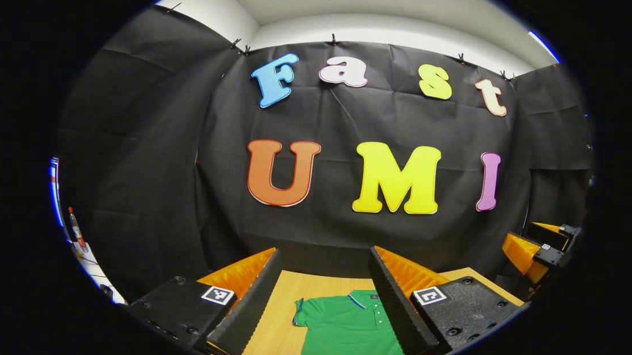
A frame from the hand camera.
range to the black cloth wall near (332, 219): 65.6 centimetres
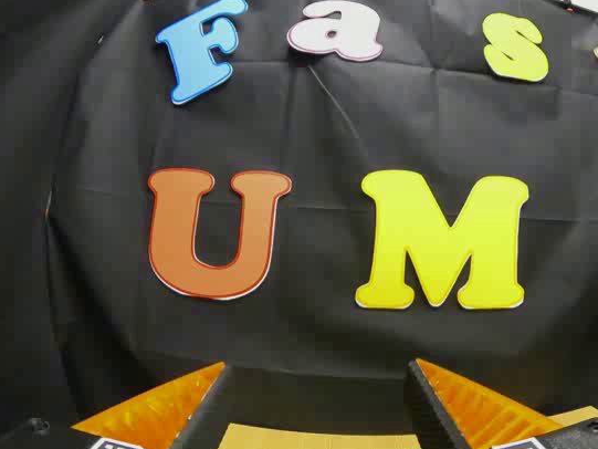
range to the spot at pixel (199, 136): 74.9 centimetres
